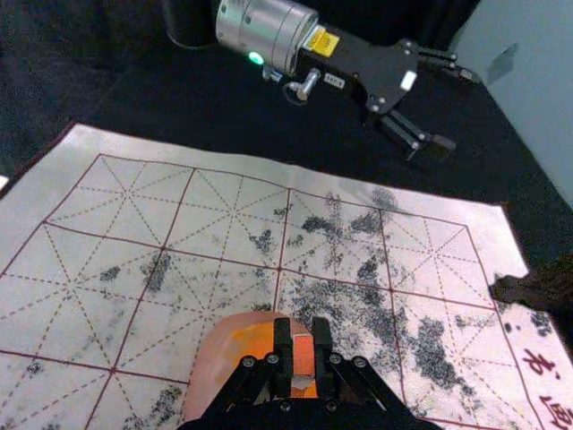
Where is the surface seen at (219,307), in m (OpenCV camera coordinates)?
(-0.049, 0.070, 0.266)

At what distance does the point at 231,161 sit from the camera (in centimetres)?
37.9

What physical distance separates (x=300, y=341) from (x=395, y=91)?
0.213 meters

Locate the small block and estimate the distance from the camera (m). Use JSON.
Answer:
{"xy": [304, 356], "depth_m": 0.153}

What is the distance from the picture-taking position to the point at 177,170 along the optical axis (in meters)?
0.355

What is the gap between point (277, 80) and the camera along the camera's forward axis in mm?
359

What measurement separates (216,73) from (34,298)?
0.376 meters

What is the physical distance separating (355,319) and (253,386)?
0.165m

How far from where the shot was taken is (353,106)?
0.510 meters

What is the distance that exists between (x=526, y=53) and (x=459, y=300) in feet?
1.587

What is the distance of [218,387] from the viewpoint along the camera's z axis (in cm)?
21.8

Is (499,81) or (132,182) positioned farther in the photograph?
(499,81)

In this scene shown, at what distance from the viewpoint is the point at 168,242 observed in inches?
11.69

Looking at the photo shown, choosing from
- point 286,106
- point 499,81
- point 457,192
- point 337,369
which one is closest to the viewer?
point 337,369

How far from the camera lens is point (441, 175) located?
433mm

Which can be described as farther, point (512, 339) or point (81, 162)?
point (81, 162)

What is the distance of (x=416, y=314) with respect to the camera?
0.293 m

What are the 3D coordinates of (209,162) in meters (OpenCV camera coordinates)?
(-0.079, -0.055, 0.371)
